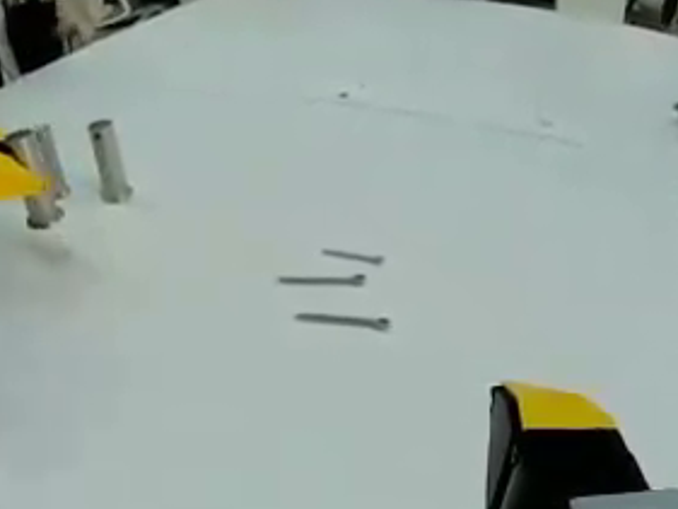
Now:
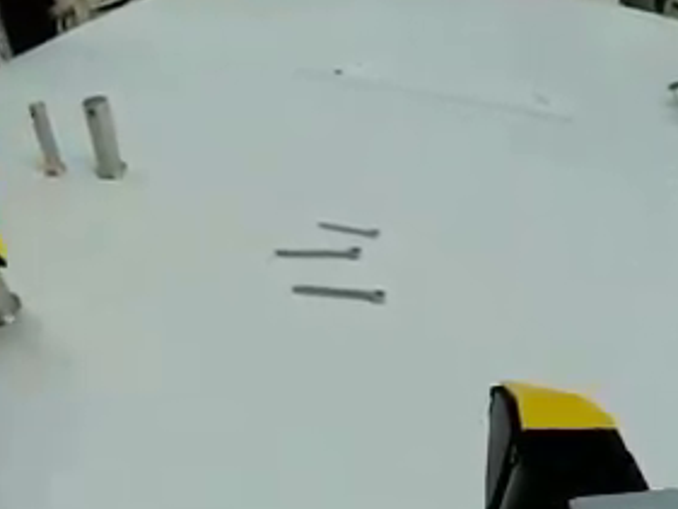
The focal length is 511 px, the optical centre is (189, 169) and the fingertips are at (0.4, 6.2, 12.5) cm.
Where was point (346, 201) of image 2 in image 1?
[349, 226]
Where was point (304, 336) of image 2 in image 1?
[306, 362]
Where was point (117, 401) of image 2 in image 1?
[118, 422]
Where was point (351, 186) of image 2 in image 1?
[353, 209]
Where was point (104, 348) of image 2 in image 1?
[107, 370]
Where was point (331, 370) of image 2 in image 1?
[334, 396]
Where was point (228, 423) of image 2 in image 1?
[229, 448]
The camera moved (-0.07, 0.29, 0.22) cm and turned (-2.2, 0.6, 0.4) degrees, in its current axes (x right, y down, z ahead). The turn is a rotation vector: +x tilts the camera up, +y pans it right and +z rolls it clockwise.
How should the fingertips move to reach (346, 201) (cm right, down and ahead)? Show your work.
In image 1: (349, 226)
Lens distortion: small
Corrected for the turn = (349, 226) rotated by (2.2, -0.6, -0.4) degrees = (343, 205)
Parallax in y = 205 - 201 = 4 px, too small to triangulate
Depth ≈ 33.6 cm
Right of the camera ≈ 10.6 cm
Down from the camera ≈ 2.2 cm
From the fingertips = (right, down, depth) - fingertips = (10.6, 2.2, 33.6) - (0.4, 6.2, 12.5) = (10.2, -4.0, 21.1) cm
Between the fingers? no
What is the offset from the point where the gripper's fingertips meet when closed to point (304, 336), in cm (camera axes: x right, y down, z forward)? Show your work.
In image 1: (306, 362)
Lens distortion: too large to triangulate
Depth ≈ 24.7 cm
Right of the camera ≈ 5.8 cm
Down from the camera ≈ 8.6 cm
From the fingertips = (right, down, depth) - fingertips = (5.8, 8.6, 24.7) - (0.4, 6.2, 12.5) = (5.4, 2.4, 12.2) cm
Between the fingers? no
